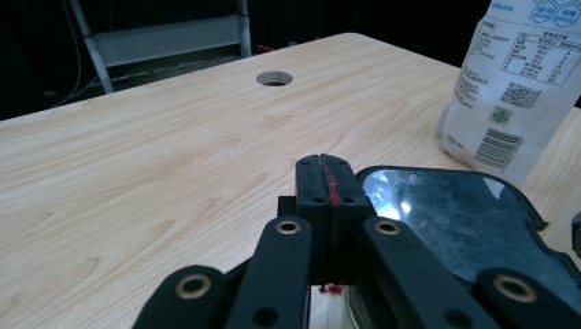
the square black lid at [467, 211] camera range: 10 centimetres
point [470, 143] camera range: 26 centimetres
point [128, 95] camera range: 36 centimetres
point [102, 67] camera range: 131 centimetres
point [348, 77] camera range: 41 centimetres
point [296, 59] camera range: 46 centimetres
